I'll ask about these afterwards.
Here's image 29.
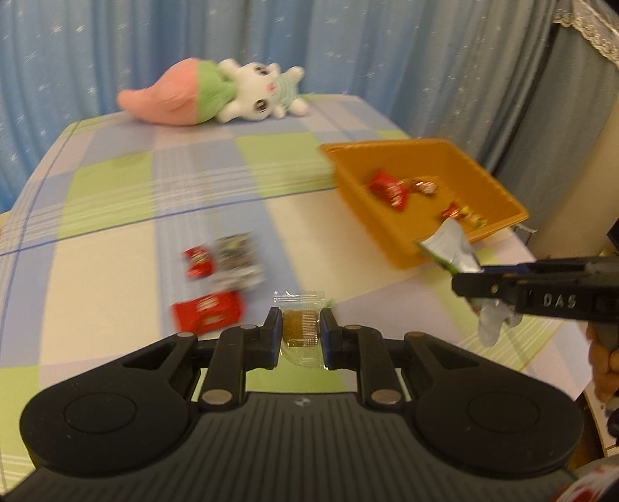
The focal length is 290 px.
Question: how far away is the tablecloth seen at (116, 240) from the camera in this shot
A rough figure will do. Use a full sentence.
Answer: The camera's distance to the tablecloth seen at (116, 240) comes out to 0.30 meters.

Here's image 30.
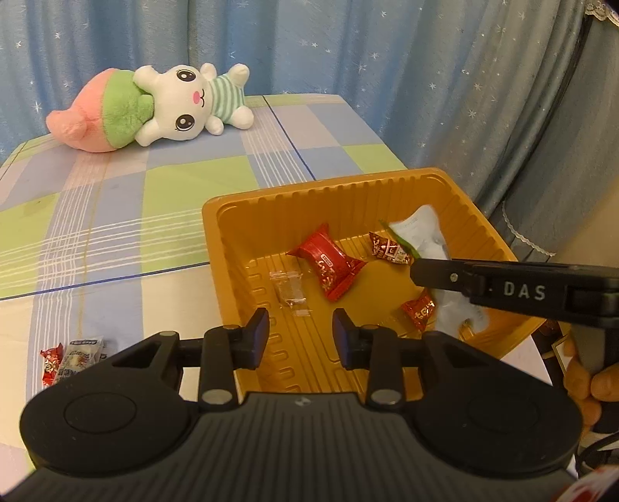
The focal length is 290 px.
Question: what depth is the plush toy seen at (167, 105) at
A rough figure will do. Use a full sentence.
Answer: The plush toy seen at (167, 105) lies at roughly 0.35 meters from the camera.

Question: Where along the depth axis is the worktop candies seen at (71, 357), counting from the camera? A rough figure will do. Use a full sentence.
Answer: The camera's distance to the worktop candies seen at (71, 357) comes out to 0.17 meters.

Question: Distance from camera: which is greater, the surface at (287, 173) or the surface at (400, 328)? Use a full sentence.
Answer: Between the surface at (287, 173) and the surface at (400, 328), the greater distance from the camera belongs to the surface at (287, 173).

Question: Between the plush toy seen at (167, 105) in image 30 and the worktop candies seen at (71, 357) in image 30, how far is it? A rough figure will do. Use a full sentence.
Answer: Between the worktop candies seen at (71, 357) in image 30 and the plush toy seen at (167, 105) in image 30, the distance is 0.35 meters.

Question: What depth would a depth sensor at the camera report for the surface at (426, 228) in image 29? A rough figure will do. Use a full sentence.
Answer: The camera depth at the surface at (426, 228) in image 29 is 0.39 meters.

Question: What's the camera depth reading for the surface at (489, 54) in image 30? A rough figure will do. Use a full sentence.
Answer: The range from the camera to the surface at (489, 54) in image 30 is 0.68 meters.

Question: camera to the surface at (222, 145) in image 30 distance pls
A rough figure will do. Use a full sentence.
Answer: The surface at (222, 145) in image 30 is at a depth of 0.41 meters.

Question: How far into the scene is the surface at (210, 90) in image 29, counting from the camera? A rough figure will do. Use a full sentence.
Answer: The distance from the camera to the surface at (210, 90) in image 29 is 0.45 meters.

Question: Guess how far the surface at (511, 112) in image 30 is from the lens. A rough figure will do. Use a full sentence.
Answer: The surface at (511, 112) in image 30 appears at a camera distance of 0.79 meters.

